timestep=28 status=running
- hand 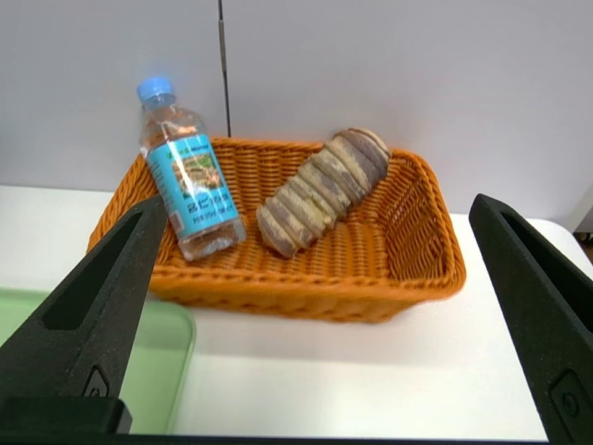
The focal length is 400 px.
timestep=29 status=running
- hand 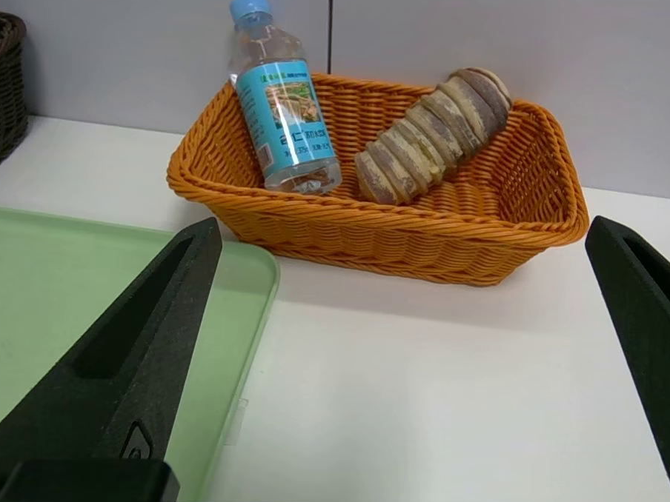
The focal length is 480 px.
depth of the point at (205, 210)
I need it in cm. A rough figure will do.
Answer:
45
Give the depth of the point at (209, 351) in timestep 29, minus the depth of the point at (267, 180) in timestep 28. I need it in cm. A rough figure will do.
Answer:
-11
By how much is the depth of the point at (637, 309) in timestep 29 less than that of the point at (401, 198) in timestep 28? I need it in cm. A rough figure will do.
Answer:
32
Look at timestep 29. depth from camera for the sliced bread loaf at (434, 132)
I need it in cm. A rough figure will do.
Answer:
40
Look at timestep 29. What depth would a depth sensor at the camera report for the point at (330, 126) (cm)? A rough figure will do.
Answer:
47
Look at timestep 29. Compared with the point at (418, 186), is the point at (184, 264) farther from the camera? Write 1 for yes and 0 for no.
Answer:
0
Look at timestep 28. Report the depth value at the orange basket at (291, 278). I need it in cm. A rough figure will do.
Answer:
29
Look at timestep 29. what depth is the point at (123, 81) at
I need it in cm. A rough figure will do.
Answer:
50
